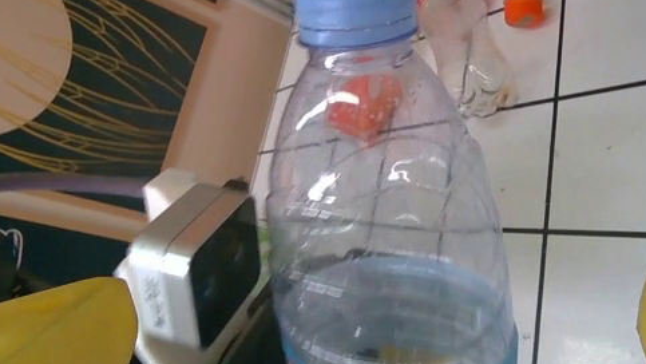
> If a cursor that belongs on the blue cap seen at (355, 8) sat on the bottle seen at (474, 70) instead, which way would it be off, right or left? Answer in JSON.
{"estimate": "right"}
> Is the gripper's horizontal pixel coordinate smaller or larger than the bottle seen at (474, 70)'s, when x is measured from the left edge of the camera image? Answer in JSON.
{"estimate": "smaller"}
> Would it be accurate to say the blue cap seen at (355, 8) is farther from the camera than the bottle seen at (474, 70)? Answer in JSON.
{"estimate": "no"}
